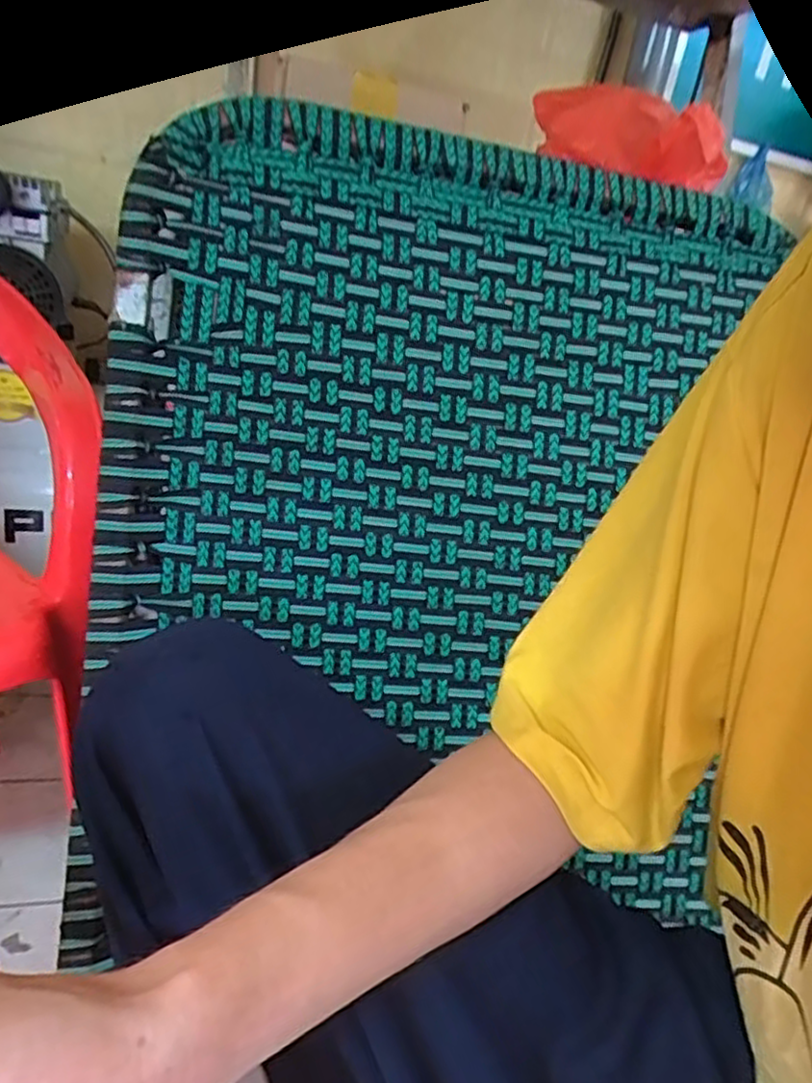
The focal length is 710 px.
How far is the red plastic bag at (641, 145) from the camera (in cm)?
84.2
